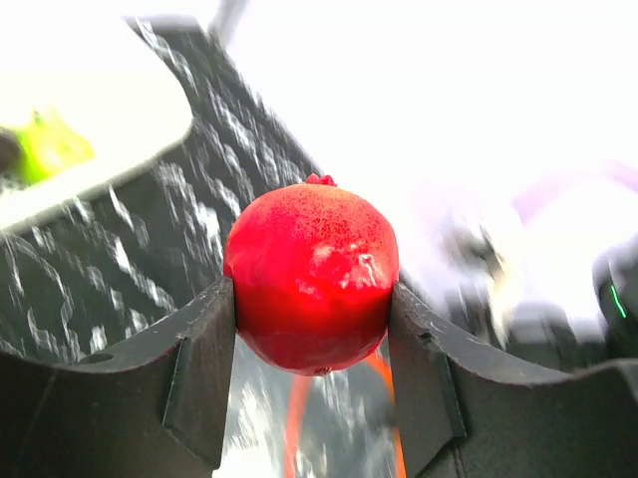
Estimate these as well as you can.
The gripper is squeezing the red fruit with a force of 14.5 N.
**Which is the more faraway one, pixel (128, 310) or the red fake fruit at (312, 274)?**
Pixel (128, 310) lies farther out.

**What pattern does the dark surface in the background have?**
It has white streaks and veins running across it, like marble.

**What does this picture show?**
It shows a gripper holding a round red fruit that looks like a pomegranate, above a blurry black and white surface.

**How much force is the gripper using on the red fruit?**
The gripper is squeezing it with a force of 14.5 N.

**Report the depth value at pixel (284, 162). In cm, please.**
Roughly 69.9 centimetres.

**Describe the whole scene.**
Two dark gripper fingers hold a round, shiny red fruit in the middle of the view. Behind it is a blurry black surface with white streaks, with a pale dish holding something yellow-green on the left and orange strands below the fruit. Much of the upper right is very bright and washed out.

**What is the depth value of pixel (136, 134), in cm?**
54.5 centimetres from the camera.

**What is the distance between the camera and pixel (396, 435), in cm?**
Roughly 55.3 centimetres from the viewpoint.

